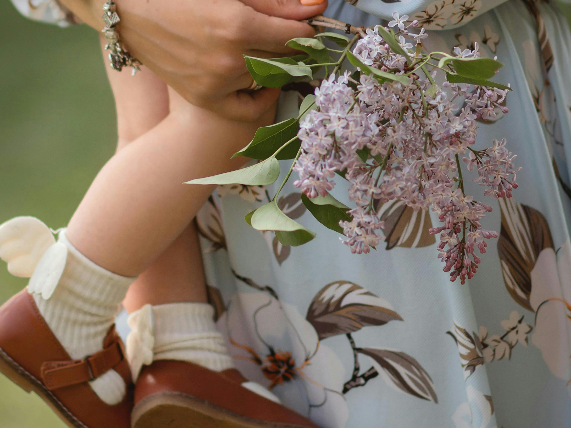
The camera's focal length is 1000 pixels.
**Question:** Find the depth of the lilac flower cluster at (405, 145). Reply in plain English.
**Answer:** The distance between the lens and the lilac flower cluster at (405, 145) is 50.7cm.

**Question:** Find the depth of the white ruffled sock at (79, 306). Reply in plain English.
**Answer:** The distance between the lens and the white ruffled sock at (79, 306) is 66.7cm.

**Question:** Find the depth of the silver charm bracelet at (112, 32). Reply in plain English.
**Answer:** The distance between the lens and the silver charm bracelet at (112, 32) is 63.9cm.

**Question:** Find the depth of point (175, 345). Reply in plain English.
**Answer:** The distance between the lens and point (175, 345) is 69.4cm.

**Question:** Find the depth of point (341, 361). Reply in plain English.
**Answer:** The distance between the lens and point (341, 361) is 66.2cm.

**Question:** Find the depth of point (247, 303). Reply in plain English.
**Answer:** The distance between the lens and point (247, 303) is 72.4cm.

